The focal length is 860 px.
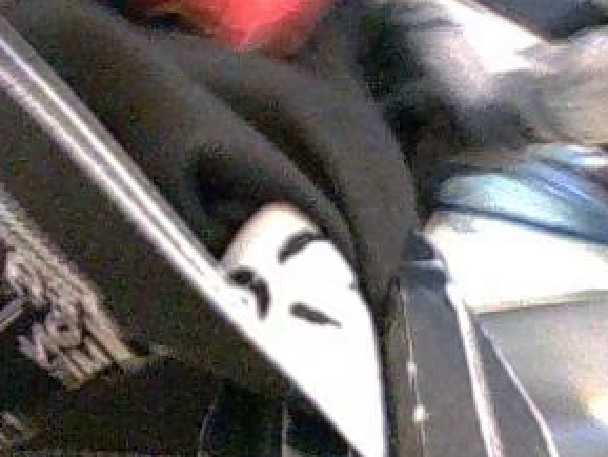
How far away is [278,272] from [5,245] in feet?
0.09

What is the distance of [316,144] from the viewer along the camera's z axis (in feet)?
0.30

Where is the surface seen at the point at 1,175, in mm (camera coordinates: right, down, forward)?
(-28, -5, 78)

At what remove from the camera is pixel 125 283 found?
0.253ft

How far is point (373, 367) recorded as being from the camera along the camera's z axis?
7.6 centimetres

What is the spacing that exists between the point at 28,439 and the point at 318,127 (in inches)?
1.90

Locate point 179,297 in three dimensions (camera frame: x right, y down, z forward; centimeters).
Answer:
(-1.1, 0.6, 7.5)

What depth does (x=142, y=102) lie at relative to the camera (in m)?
0.08

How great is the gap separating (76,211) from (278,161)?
2.1 centimetres

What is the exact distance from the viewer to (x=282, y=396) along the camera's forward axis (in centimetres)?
7.5

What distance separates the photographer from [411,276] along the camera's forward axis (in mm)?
81

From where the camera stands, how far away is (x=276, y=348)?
7.4cm

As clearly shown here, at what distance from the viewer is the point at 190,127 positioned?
83 mm

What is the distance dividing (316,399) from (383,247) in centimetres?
1.8

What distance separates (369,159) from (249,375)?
0.096 ft

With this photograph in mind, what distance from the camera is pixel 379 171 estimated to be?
0.305ft

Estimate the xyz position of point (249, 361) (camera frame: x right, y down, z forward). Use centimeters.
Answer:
(-0.5, 1.1, 7.5)
